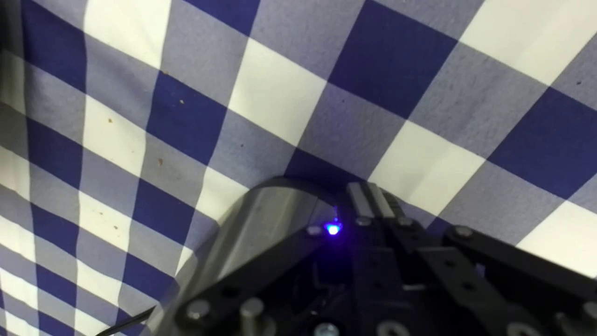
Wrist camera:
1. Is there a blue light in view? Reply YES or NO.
YES
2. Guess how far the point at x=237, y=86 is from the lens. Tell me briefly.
I'd say 18.5 cm.
